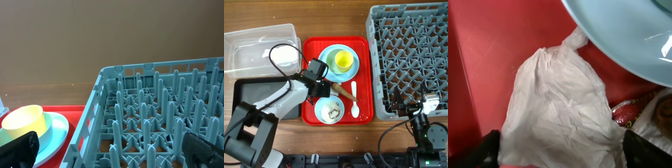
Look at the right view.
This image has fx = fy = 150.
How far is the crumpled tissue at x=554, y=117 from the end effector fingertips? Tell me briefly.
From the end effector fingertips to the crumpled tissue at x=554, y=117 it is 1.7 cm.

